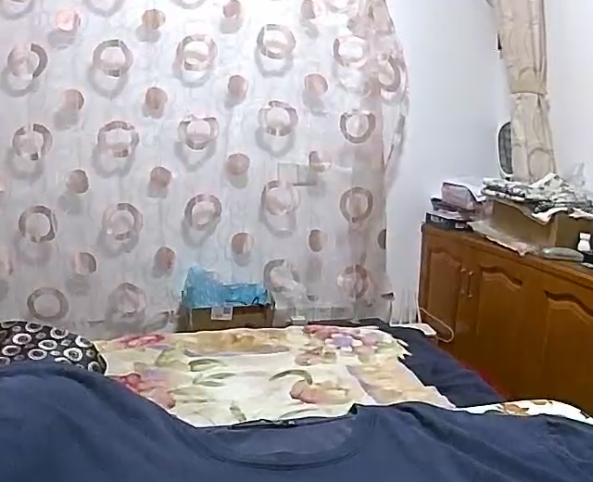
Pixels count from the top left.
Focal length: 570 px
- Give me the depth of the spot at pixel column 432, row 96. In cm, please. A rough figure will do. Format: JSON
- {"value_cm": 238}
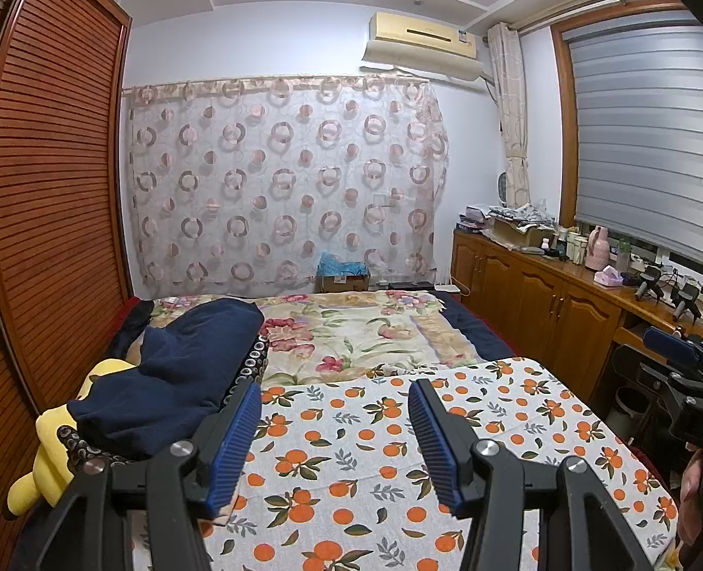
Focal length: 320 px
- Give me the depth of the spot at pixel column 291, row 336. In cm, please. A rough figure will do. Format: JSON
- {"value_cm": 118}
